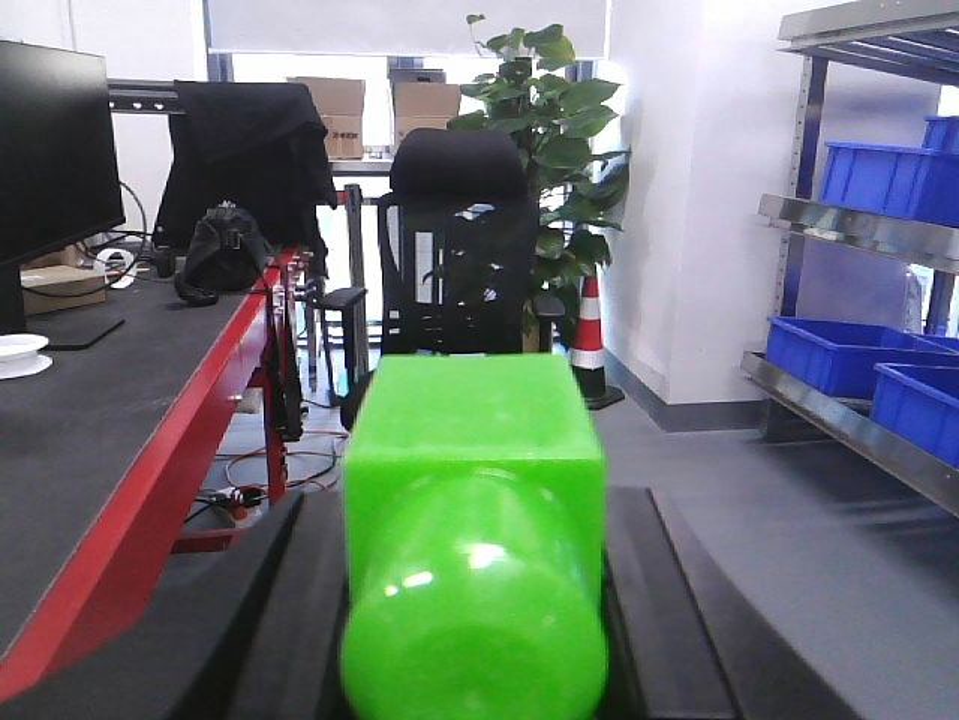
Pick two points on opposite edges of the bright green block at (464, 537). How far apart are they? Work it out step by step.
Actual span ≈ 3.0 cm
Endpoints: (346, 537), (604, 537)
Span in pixels = 604 - 346 = 258 px
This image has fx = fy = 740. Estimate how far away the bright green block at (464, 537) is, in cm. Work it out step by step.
Depth = focal length · actual span / span in pixels = 740 · 3.0 / 258 = 8.6 cm
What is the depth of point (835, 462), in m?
2.41
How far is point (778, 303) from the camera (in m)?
2.50
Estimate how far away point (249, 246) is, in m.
1.57
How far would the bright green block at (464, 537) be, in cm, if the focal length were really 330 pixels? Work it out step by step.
Depth = focal length · actual span / span in pixels = 330 · 3.0 / 258 = 3.8 cm
